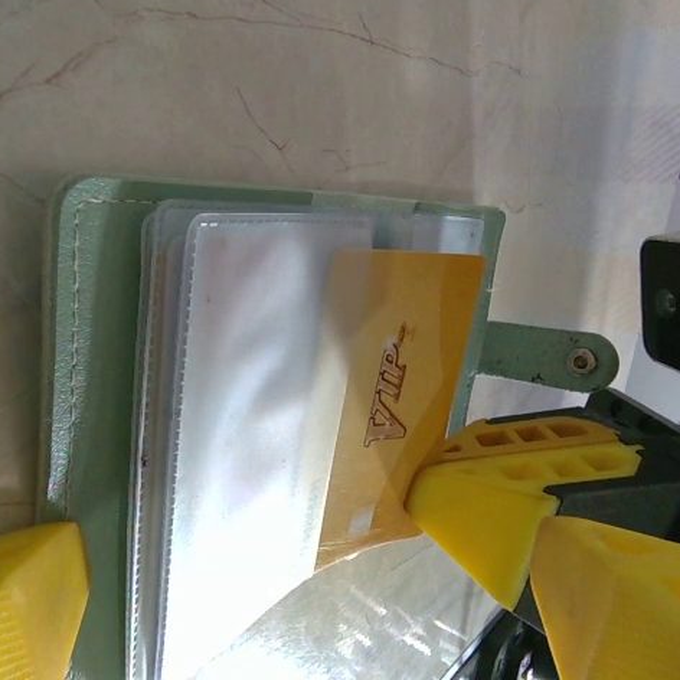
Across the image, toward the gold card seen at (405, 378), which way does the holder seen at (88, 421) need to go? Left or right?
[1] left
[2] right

2

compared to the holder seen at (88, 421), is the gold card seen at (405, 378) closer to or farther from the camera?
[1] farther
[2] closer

1

